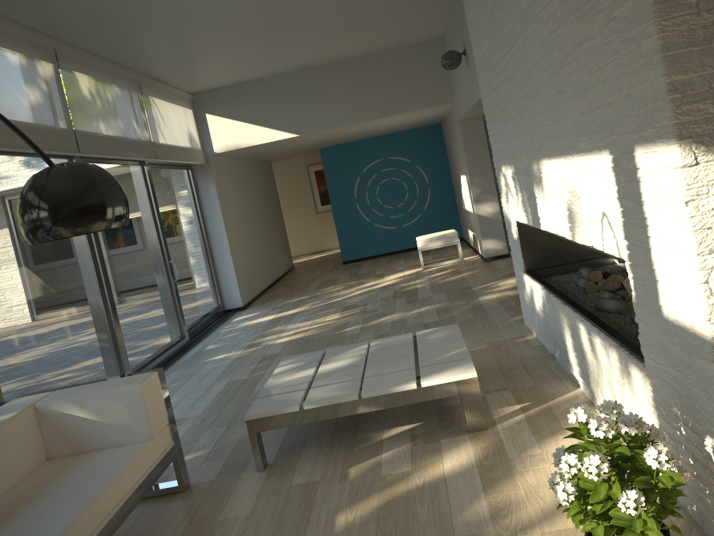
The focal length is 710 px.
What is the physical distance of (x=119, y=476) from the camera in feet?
9.93

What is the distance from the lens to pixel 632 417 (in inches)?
79.2

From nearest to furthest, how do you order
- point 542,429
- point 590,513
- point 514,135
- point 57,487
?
point 590,513
point 57,487
point 542,429
point 514,135

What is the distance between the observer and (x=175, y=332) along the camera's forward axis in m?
7.78

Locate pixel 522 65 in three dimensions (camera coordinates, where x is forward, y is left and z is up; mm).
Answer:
(3715, -878, 1072)

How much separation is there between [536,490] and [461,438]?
0.74m

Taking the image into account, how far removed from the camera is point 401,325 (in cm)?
668

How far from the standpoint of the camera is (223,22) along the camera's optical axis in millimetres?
6372

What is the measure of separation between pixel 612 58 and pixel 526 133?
1.75 m

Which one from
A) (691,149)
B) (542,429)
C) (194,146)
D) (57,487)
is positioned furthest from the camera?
(194,146)

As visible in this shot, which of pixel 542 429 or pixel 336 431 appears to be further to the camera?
pixel 336 431

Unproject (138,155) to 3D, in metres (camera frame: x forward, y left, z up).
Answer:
(7.25, 2.23, 1.14)

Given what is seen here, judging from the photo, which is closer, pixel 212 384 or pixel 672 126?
pixel 672 126

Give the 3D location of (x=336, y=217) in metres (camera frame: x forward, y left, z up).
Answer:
(13.18, 0.37, 0.94)

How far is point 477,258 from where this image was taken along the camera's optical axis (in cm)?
1024

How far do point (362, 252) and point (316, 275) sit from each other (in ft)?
3.89

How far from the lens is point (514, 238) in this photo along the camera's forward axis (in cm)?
530

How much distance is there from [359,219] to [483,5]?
868cm

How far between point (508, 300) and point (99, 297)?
3674 millimetres

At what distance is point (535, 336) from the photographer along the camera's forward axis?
206 inches

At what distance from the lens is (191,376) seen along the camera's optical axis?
6.42 meters

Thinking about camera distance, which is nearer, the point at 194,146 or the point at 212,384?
the point at 212,384

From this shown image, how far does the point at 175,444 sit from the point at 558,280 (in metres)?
2.82
